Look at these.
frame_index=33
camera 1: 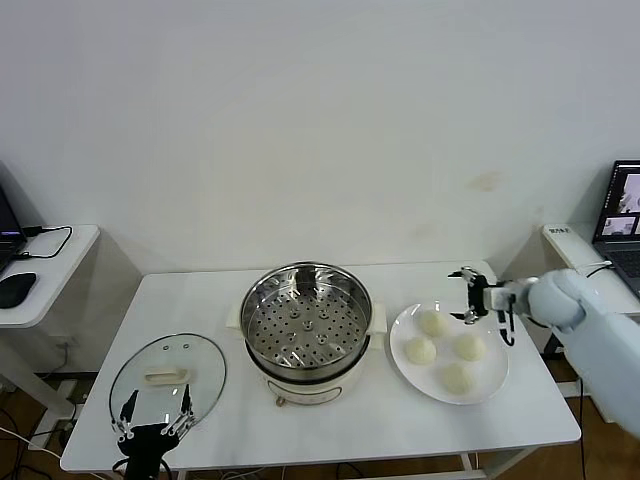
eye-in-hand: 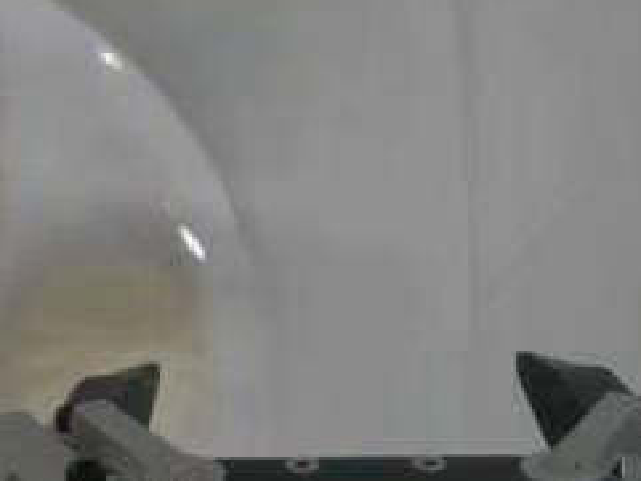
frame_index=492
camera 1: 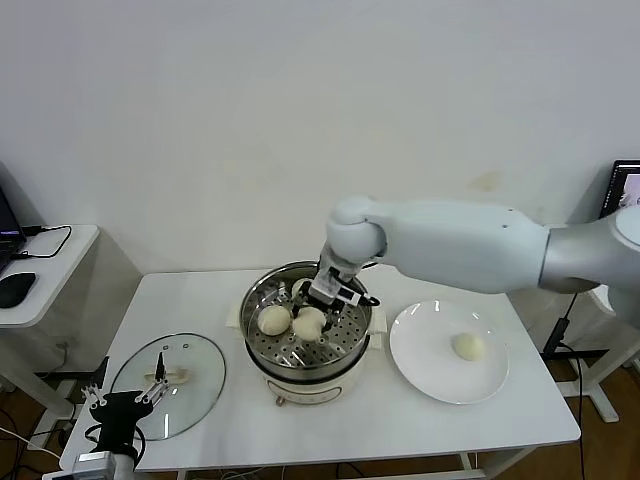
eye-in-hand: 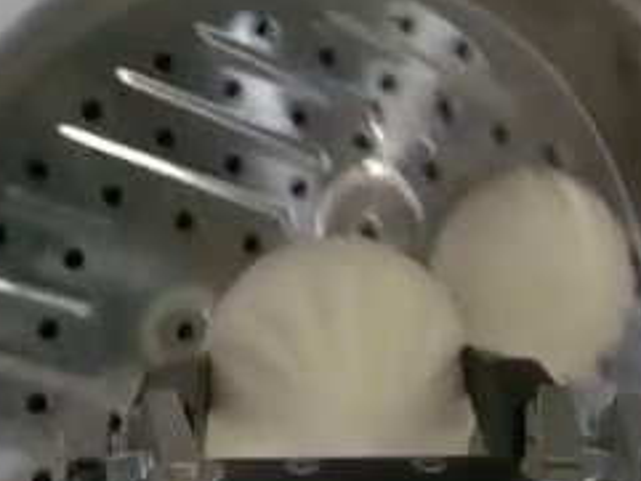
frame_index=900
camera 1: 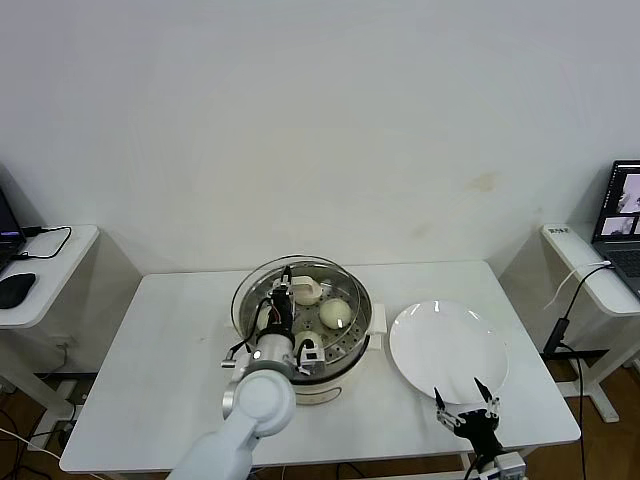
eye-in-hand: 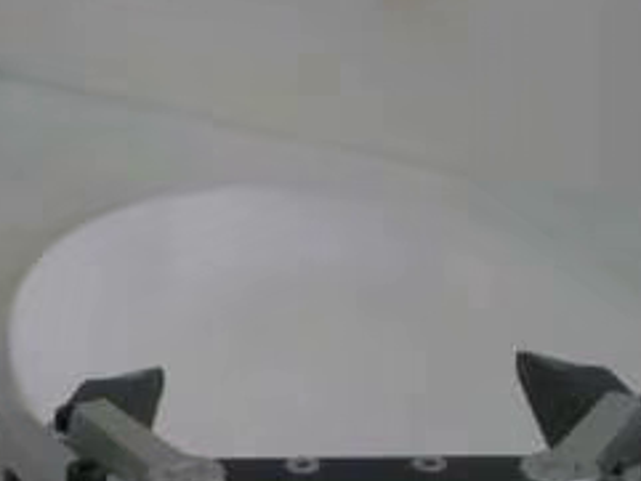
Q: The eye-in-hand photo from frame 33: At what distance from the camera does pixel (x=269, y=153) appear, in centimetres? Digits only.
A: 43.5
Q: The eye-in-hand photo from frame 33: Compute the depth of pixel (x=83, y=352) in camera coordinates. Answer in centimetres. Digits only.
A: 35.0
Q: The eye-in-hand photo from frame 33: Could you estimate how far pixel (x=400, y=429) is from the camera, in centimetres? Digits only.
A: 47.7
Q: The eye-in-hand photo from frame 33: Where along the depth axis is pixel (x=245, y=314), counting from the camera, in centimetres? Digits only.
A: 38.3
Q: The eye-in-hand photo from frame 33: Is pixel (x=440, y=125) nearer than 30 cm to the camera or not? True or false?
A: false
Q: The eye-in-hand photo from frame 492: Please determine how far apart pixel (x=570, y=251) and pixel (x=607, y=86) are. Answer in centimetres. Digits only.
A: 6.2
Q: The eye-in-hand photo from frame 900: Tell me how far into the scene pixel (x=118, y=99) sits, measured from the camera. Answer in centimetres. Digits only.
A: 69.1
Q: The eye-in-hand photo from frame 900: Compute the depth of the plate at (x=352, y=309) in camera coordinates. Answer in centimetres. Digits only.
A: 43.8
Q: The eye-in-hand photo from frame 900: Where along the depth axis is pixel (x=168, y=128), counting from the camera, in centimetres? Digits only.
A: 65.7
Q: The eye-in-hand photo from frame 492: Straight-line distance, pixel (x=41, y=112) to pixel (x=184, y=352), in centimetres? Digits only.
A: 9.0
